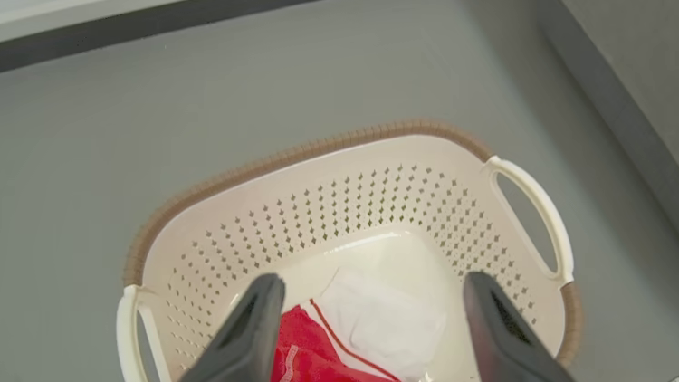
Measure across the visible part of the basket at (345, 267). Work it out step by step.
Real size ≈ 30.8 cm
Edges: (123, 282), (570, 253)
Size in pixels = √((570 - 123)² + (282 - 253)²) = 448 px
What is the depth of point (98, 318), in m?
0.428
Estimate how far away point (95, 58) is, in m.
0.535
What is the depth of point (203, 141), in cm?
50.9
